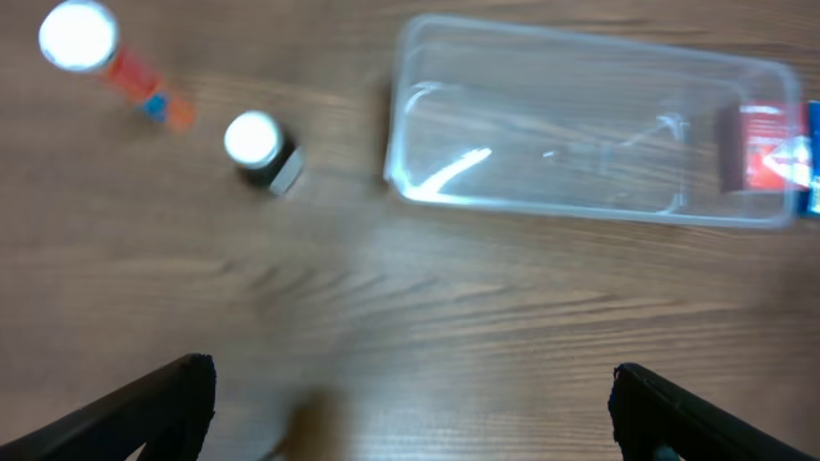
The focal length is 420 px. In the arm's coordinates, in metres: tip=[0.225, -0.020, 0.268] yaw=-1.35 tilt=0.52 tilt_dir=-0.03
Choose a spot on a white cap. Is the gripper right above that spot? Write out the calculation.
White cap: pixel (78, 30)
Where the gripper would land: (365, 282)
Error right in the picture ≈ -0.160 m
Error up in the picture ≈ 0.145 m
Picture right, in the arm's axes = (cos(yaw), sin(yaw)) = (cos(-1.35), sin(-1.35)) = (0.219, -0.976)
Picture up, in the arm's axes = (-sin(yaw), cos(yaw)) = (0.976, 0.219)
Move = error right × picture right + error up × picture up = -0.160 × (0.219, -0.976) + 0.145 × (0.976, 0.219) = (0.106, 0.188) m
Goal = tip + move = (0.225, -0.020) + (0.106, 0.188) = (0.331, 0.168) m
Distance to move = √(0.106² + 0.188²) = 0.216 m
Lined up (within 0.02 m)? 0.216 ≥ 0.02, so no
